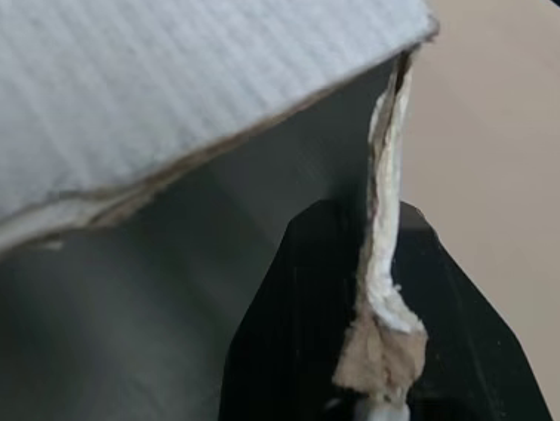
What's the range from the camera to pixel (541,83)?
(A) 31 inches
(B) 18 inches
(C) 7 inches
(D) 11 inches
C

What's the range from the camera to pixel (77,355)?
(A) 4 inches
(B) 3 inches
A

What's the range from the camera to pixel (313,214)?
(A) 1 inch
(B) 2 inches
(C) 4 inches
(D) 3 inches
D

What's the range from the camera to pixel (105,303)?
(A) 4 inches
(B) 9 inches
(C) 2 inches
(D) 20 inches
A

What's the range from the camera to pixel (360,48)?
(A) 1 inch
(B) 2 inches
B

